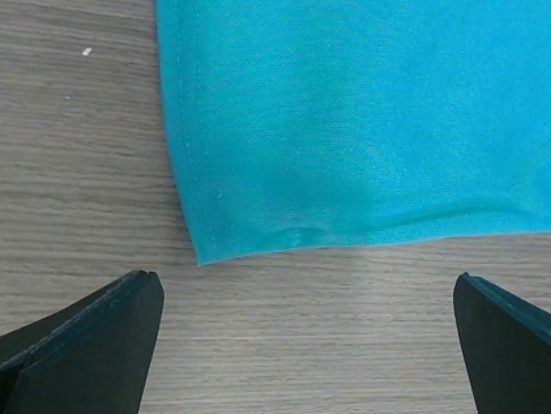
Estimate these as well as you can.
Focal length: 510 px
Between point 545,396 and point 80,227, the object deeper in the scene is point 80,227.
From the viewpoint of this photo, point 218,379 is two hundred twenty-six millimetres away.
Measured from the camera, point 366,235 is two hundred twenty-six millimetres away.
